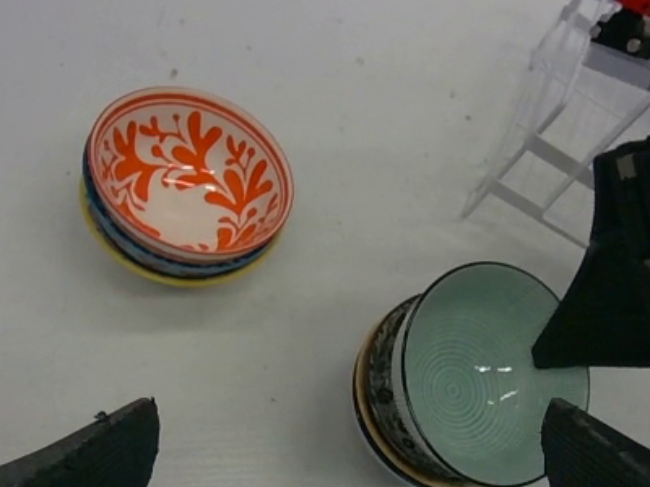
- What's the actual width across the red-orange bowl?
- roughly 0.115 metres
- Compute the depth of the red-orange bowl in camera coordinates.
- roughly 0.406 metres
